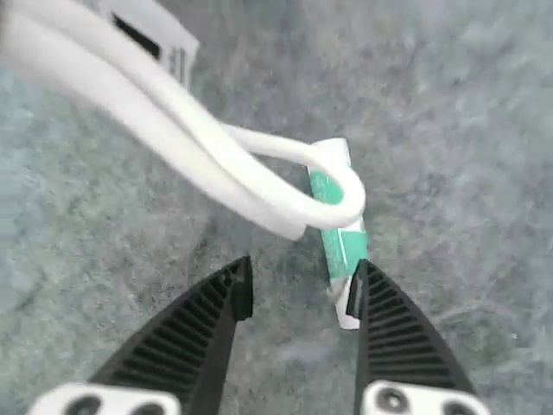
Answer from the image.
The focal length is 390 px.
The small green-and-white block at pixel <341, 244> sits 171 millimetres from the camera.
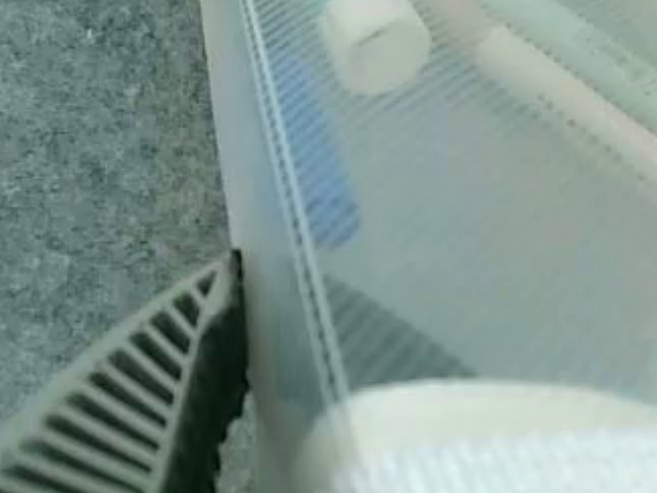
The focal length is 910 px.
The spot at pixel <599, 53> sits 236 millimetres from the camera.
